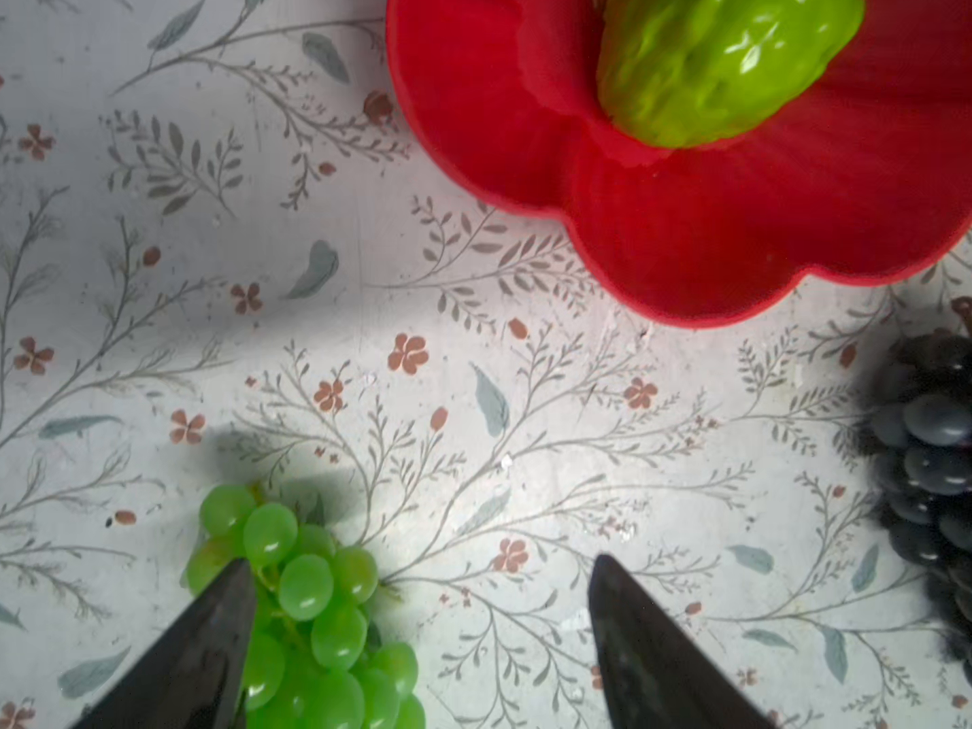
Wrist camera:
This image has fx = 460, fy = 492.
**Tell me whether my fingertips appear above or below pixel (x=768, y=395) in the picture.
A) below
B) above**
A) below

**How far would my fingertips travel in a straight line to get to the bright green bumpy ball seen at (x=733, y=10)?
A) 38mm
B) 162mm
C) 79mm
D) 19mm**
B) 162mm

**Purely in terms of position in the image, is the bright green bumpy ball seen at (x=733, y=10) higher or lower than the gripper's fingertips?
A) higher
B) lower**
A) higher

